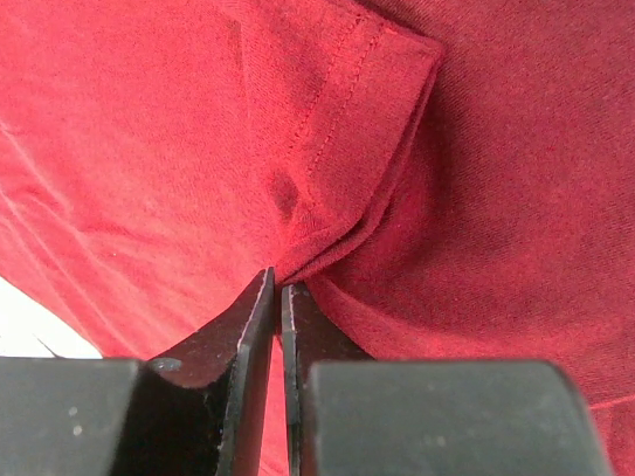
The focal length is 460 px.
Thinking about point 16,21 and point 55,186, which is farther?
point 55,186

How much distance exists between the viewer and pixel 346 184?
132mm

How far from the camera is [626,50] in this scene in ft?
0.32

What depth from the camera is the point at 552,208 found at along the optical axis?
11.8cm

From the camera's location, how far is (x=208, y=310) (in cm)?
23.3

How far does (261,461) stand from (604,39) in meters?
0.11

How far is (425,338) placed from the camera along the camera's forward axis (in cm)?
15.4

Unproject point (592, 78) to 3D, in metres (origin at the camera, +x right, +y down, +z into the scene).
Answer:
(0.062, -0.036, 0.104)

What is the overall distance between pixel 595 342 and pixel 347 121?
0.310ft

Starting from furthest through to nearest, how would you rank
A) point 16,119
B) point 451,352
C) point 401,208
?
point 16,119, point 451,352, point 401,208

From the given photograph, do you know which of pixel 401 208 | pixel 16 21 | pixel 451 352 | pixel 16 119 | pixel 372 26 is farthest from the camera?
pixel 16 119

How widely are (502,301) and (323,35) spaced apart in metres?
0.09

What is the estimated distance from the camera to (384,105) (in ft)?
0.40

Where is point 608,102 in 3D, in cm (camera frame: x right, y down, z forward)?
(6.5, -3.1, 10.4)

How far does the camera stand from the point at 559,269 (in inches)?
4.94

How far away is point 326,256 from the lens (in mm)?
142

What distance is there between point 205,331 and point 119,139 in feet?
0.47

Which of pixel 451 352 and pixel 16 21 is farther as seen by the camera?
pixel 16 21

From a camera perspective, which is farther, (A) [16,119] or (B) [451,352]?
(A) [16,119]

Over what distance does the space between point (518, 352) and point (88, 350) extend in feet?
1.02

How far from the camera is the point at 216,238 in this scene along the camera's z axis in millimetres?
202

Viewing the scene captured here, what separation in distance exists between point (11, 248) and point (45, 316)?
2.50 inches

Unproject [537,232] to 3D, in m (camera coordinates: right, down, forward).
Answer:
(0.058, -0.002, 0.123)
